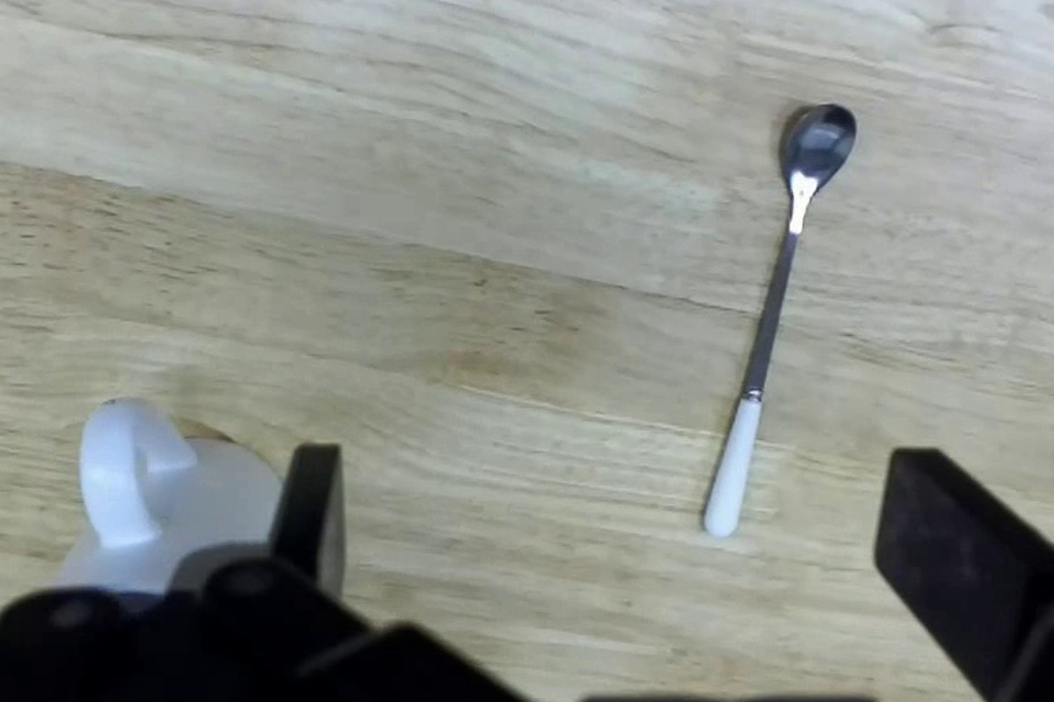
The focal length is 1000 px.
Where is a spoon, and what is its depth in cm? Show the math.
Position in the image: (823, 129)
Endpoints: (704, 516), (829, 104)
Size in pixels = √((829 − 704)² + (516 − 104)²) = 431 px
Physical size ≈ 16.9 cm
Depth = focal length × physical size ÷ size in pixels = 1000 × 16.9 ÷ 431 = 39.2 cm
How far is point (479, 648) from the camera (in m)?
0.437
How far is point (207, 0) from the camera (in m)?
0.353
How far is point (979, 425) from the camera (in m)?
0.414
